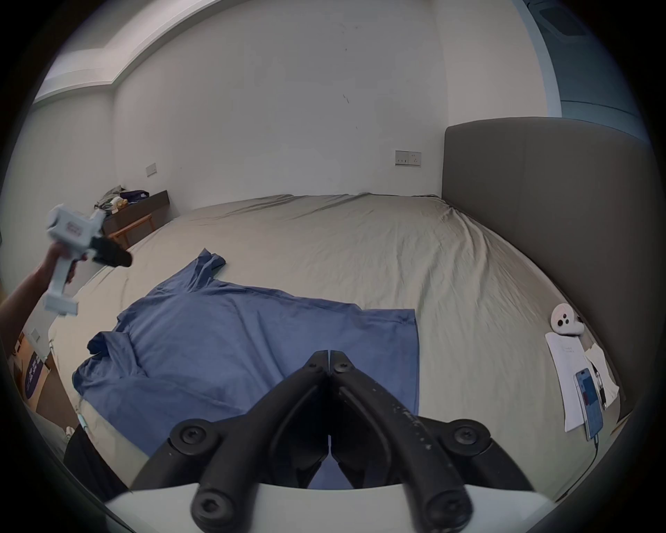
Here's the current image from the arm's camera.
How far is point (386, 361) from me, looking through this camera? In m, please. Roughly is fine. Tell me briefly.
Looks like 0.26 m.
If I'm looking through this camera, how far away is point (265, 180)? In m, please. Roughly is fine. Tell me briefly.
About 1.26 m.
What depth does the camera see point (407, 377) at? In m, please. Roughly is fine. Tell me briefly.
Approximately 0.24 m.
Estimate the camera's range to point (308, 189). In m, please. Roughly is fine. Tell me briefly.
Roughly 1.28 m.
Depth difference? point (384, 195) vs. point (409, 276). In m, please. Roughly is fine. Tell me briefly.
Point (384, 195) is farther by 0.81 m.
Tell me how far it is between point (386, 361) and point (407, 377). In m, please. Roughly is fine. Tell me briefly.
Best guess: 0.04 m.
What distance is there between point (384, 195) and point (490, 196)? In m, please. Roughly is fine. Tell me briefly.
Around 0.72 m, point to point.
